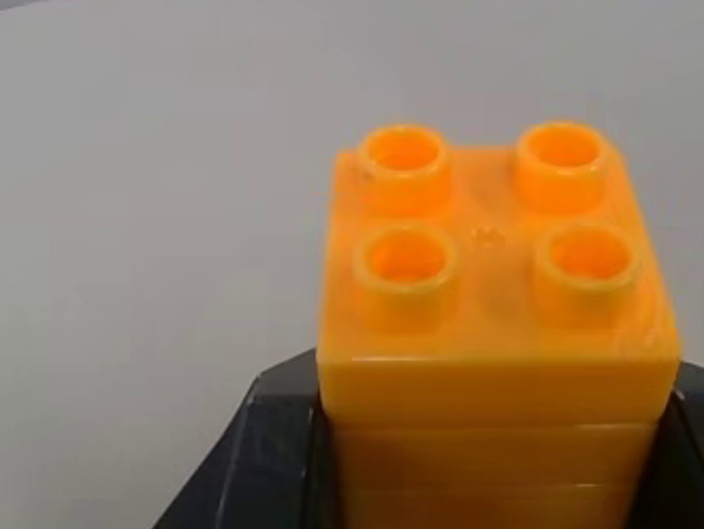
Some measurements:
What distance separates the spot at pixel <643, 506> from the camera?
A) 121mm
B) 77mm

B

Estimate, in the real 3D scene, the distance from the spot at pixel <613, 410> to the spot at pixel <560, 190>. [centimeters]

2.2cm

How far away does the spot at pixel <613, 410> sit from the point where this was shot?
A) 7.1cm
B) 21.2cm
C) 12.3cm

A

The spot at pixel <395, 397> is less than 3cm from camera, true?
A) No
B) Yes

A

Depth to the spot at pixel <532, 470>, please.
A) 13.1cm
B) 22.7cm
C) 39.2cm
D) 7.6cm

D

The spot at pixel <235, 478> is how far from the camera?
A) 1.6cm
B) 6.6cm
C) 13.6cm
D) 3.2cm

B

